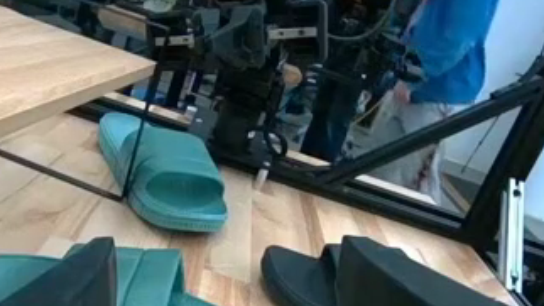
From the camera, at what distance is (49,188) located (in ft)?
1.671

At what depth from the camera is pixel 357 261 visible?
0.098 m

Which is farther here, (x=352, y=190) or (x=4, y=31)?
(x=352, y=190)

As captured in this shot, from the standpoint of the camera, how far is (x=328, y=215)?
28.66 inches

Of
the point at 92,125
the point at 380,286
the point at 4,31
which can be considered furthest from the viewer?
the point at 92,125

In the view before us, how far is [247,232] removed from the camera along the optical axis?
0.585m

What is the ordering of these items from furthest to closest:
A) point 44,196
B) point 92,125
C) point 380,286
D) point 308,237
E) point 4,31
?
point 92,125, point 308,237, point 44,196, point 4,31, point 380,286

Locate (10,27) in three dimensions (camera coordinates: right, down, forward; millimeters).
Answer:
(-215, -104, 424)

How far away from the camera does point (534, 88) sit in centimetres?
74.7

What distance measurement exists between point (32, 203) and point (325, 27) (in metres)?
0.330

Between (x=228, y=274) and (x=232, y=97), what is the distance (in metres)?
0.313

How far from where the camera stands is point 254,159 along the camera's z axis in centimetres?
76.0

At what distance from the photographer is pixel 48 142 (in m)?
0.615

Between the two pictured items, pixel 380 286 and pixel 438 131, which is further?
pixel 438 131

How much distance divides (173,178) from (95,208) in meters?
0.081

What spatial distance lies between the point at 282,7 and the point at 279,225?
0.240 metres

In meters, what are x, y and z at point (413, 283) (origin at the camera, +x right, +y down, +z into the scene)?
(0.020, 0.019, 0.084)

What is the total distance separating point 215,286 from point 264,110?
0.335 meters

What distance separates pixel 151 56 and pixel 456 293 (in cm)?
54.9

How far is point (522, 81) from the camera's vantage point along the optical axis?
0.756 m

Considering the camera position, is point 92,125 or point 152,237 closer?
point 152,237

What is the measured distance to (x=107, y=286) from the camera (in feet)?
0.291

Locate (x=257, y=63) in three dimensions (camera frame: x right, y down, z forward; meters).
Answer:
(-0.017, -0.090, 0.560)
